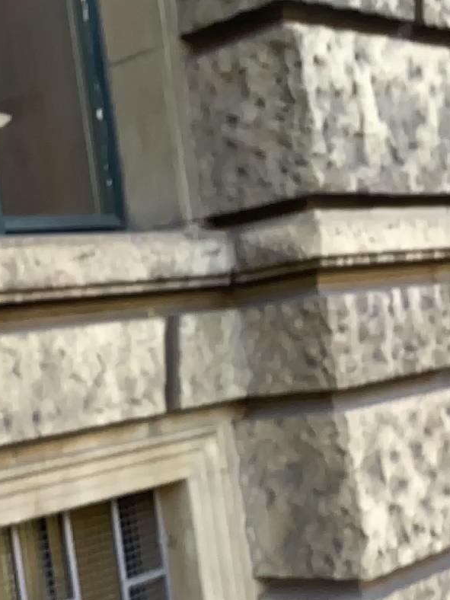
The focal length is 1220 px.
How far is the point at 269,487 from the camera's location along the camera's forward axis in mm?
3383

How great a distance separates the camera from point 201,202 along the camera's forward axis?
11.1ft

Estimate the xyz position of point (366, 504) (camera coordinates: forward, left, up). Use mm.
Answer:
(3303, -382, -553)

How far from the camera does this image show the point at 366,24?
3518mm

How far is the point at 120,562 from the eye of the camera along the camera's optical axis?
320 cm

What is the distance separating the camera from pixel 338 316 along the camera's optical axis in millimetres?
3329

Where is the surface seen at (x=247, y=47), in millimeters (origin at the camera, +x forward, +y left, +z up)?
(3319, -56, 668)

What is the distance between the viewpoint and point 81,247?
2.94 metres

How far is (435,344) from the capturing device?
3.65m

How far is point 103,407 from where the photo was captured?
3.00 m

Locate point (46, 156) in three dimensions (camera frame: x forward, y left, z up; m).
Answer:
(4.62, 0.67, 0.54)

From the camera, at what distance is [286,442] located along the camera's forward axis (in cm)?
336
